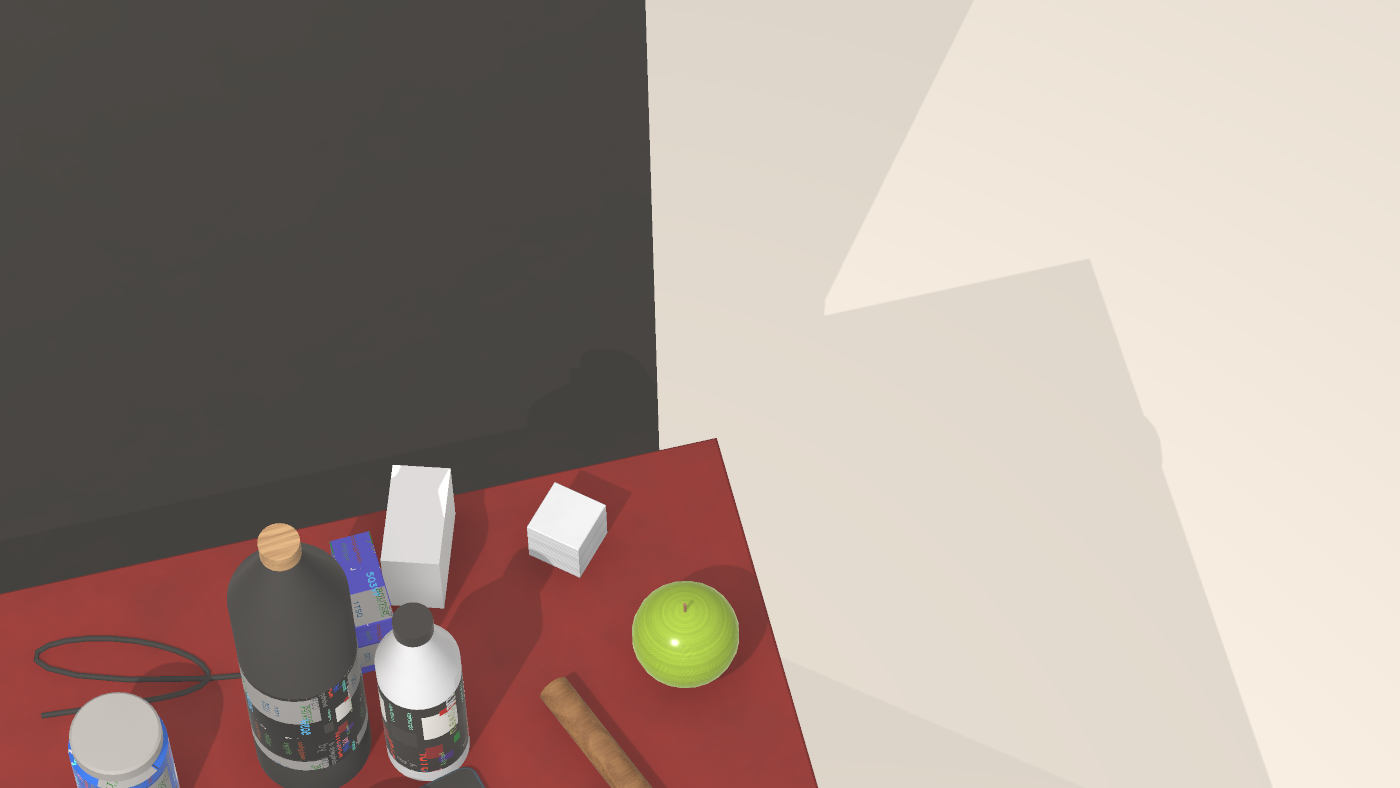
1. Estimate depth: the bottle @ <422, 695>. Measure in feet.
about 11.2ft
2. Estimate depth: the spot at <245, 328>. Measure in feet.
about 12.7ft
3. Estimate depth: the jar @ <120, 745>. Measure in feet.
about 11.2ft
4. Estimate depth: the spot at <363, 708>. Measure in feet.
about 11.4ft
5. Estimate depth: the spot at <296, 659>. Measure in feet.
about 11.0ft
6. Estimate depth: the spot at <335, 514>. Measure in feet.
about 13.7ft
7. the depth at the spot at <166, 650> in feet?
about 11.8ft
